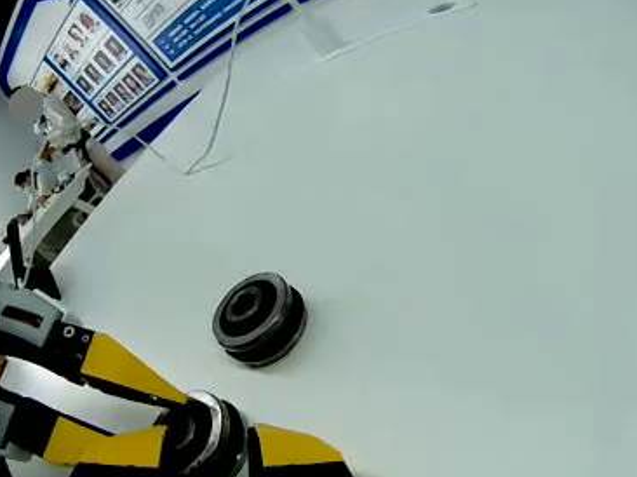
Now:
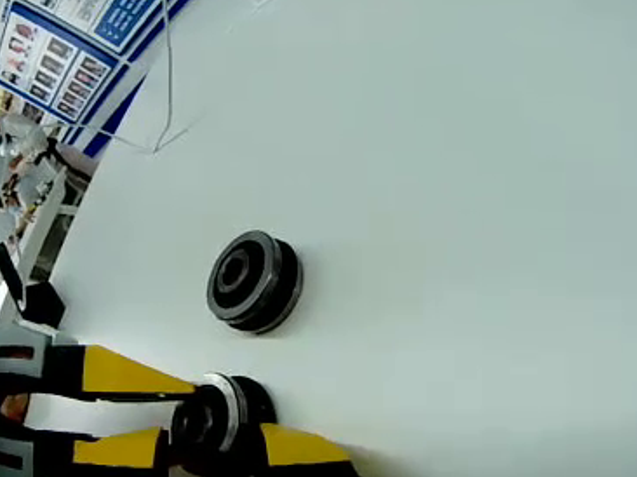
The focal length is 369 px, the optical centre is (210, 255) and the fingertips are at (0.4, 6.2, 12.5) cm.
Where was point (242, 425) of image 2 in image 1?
[222, 441]
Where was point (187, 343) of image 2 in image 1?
[182, 359]
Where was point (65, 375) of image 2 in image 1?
[66, 352]
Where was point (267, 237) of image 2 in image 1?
[282, 281]
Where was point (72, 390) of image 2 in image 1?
[67, 369]
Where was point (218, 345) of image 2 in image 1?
[213, 367]
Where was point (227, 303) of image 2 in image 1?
[230, 332]
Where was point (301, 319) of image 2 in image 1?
[296, 362]
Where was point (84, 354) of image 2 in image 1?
[92, 338]
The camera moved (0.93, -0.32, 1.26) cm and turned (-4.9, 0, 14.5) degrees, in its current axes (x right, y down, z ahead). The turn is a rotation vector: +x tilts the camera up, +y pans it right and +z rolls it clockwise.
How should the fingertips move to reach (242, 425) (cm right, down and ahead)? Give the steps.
Match in image 1: (222, 441)
Lens distortion: too large to triangulate
Estimated depth ≈ 11.6 cm
Right of the camera ≈ 1.1 cm
Down from the camera ≈ 5.8 cm
From the fingertips = (right, down, depth) − fingertips = (1.1, 5.8, 11.6) − (0.4, 6.2, 12.5) = (0.7, -0.4, -0.9) cm
Would the fingertips close on that exact spot? yes
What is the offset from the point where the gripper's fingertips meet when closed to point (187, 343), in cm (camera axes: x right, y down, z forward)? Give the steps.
Match in image 1: (182, 359)
Lens distortion: small
With the camera's turn undone = (182, 359) rotated by (4.9, 0, -14.5) degrees = (205, 330)
Disparity in x = 205 − 187 = 18 px
Pixels from centre = 205 − 210 = -5 px
Depth = (focal length × move right − pixels from centre × move ahead) ÷ disparity = (369 × 0.93 − (-5) × 1.26) ÷ 18 = (343.17 − (-6.3)) ÷ 18 = 349.47 ÷ 18 = 19.4 cm
Right of the camera = (x − centre x) × depth ÷ focal length = (187 − 210) × 19.4 ÷ 369 = -1.2 cm
Down from the camera = (y − centre y) × depth ÷ focal length = (343 − 255) × 19.4 ÷ 369 = 4.6 cm
From the fingertips = (right, down, depth) − fingertips = (-1.2, 4.6, 19.4) − (0.4, 6.2, 12.5) = (-1.6, -1.6, 6.9) cm
Would the fingertips close on that exact spot? no
